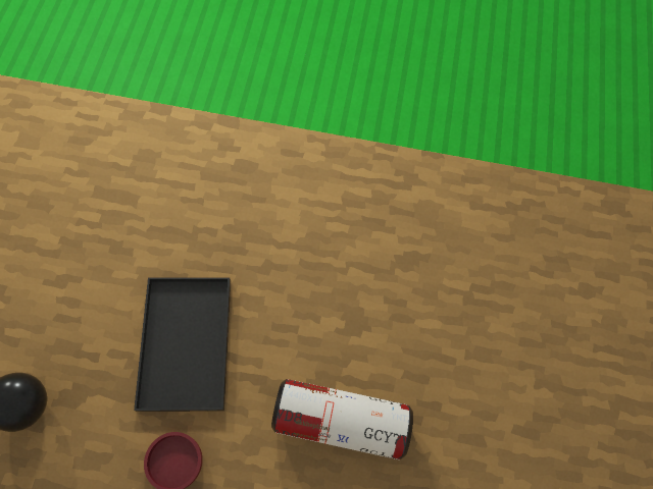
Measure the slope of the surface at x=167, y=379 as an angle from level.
0°
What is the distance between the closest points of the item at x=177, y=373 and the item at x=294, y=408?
53 mm
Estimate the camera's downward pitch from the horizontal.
68°
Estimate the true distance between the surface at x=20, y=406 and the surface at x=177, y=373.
148 mm
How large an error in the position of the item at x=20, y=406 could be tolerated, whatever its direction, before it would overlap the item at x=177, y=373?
84 mm
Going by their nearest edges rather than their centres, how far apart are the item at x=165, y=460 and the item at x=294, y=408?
75 mm
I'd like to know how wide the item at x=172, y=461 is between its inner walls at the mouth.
49 mm
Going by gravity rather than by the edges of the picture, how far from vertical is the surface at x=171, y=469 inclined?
90°
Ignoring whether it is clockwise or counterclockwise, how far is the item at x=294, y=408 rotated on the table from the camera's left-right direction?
12°
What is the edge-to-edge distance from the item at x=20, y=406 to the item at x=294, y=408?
225 mm
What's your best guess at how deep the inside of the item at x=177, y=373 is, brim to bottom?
9 mm
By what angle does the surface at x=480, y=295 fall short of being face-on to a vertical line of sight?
0°
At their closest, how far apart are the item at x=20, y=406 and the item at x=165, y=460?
109 mm
